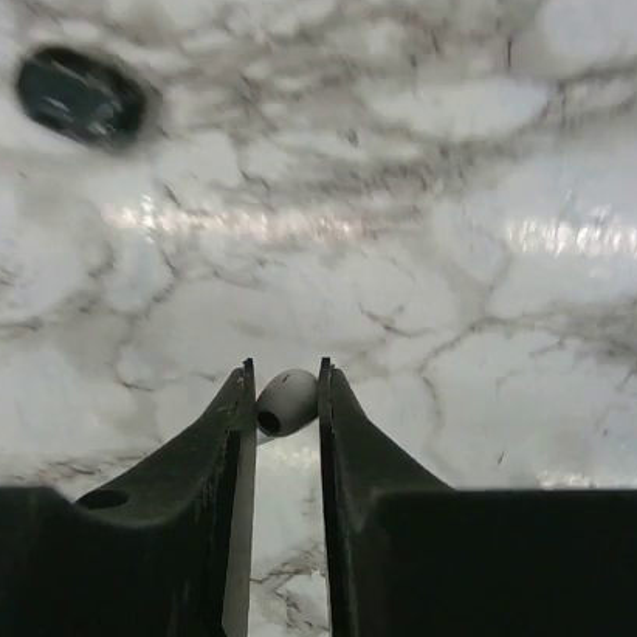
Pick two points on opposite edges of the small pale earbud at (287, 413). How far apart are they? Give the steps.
True span ≈ 1.6 cm
Opposite edges: (287, 371), (287, 436)
Span in pixels = 436 − 371 = 65 px
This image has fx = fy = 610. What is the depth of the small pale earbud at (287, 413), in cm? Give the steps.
Distance from the camera = focal length × true span / span in pixels = 610 × 1.6 / 65 = 15.0 cm
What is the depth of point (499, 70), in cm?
26.4
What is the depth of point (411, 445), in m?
0.27
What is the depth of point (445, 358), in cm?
27.1
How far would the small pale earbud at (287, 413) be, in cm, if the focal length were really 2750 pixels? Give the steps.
Distance from the camera = focal length × true span / span in pixels = 2750 × 1.6 / 65 = 67.7 cm
